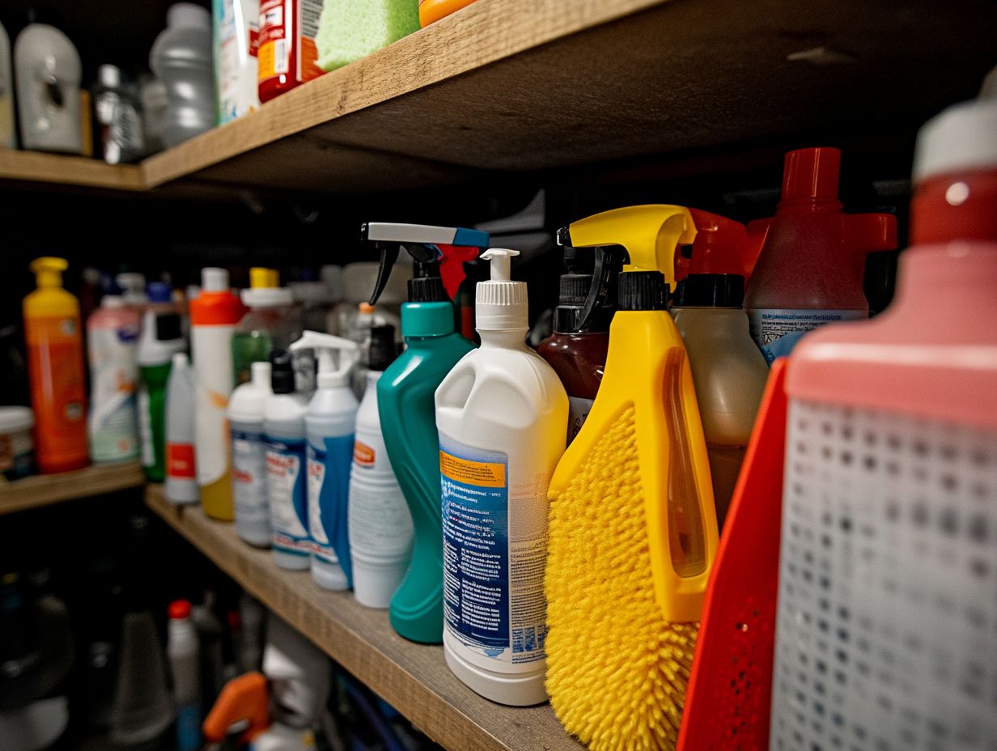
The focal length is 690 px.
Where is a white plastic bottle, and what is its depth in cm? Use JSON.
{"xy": [499, 496], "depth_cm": 39.6}
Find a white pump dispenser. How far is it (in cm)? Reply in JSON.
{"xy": [331, 457], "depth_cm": 56.0}
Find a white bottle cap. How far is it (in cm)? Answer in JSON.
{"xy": [501, 295], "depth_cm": 40.7}
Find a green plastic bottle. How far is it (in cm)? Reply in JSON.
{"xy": [421, 407], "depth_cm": 48.1}
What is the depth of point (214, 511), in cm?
73.9
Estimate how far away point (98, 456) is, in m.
0.857
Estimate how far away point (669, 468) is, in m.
0.348
